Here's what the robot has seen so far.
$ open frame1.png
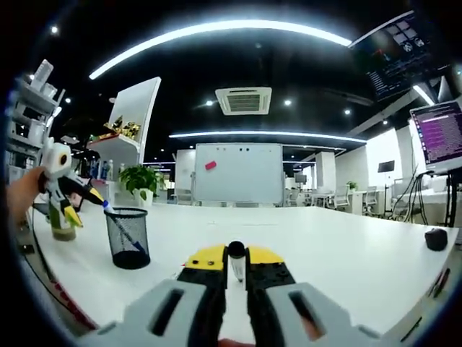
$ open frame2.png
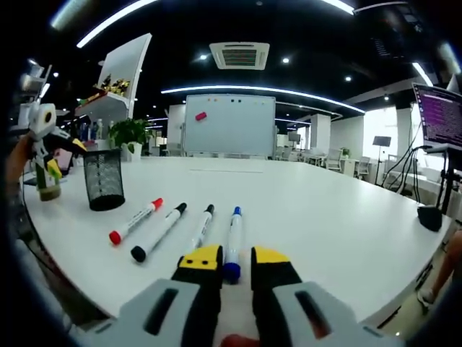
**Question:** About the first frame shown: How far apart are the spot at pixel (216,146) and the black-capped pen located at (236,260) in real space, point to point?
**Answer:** 1.48m

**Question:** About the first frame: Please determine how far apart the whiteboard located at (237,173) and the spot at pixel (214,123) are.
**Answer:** 3.16m

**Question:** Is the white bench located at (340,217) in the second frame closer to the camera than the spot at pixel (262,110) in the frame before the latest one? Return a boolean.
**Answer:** true

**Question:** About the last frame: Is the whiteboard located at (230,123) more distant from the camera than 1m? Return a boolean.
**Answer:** true

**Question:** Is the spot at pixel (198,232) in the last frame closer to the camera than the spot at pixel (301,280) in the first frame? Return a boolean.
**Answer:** true

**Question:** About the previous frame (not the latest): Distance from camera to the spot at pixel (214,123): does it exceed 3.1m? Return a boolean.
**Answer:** true

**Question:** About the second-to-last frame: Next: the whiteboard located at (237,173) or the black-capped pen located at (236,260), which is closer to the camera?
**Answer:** the black-capped pen

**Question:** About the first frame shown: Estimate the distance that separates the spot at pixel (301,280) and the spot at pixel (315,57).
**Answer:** 3.01m

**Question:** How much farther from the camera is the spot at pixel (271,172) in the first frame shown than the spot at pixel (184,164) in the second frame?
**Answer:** 0.70m

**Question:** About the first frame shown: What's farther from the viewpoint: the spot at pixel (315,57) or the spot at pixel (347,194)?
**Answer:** the spot at pixel (347,194)

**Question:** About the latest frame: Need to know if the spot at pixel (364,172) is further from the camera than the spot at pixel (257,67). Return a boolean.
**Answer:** true

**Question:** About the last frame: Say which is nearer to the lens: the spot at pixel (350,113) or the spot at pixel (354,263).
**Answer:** the spot at pixel (354,263)

